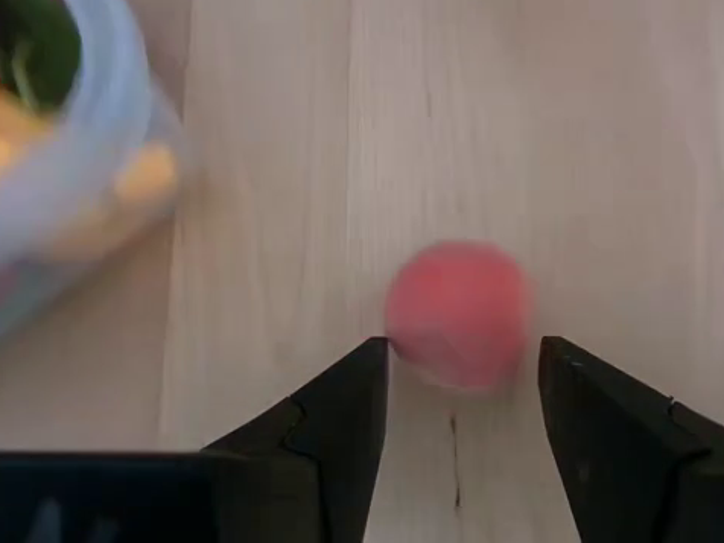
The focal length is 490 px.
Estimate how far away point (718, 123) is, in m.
0.120
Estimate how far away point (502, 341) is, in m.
0.112
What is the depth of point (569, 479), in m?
0.090
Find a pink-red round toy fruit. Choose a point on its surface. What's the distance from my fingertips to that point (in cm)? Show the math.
Where the fingertips would meet: pixel (468, 360), depth ≈ 11.0 cm
Pink-red round toy fruit: pixel (457, 306), depth ≈ 11.2 cm
Forward = object depth - fingertip depth = 11.2 - 11.0 = 0.2 cm
Right of the fingertips ≈ -0.2 cm
Down from the fingertips ≈ -1.2 cm
Distance = sqrt(forward^2 + right^2 + down^2) = sqrt(0.2^2 + (-0.2)^2 + (-1.2)^2) = 1.2 cm
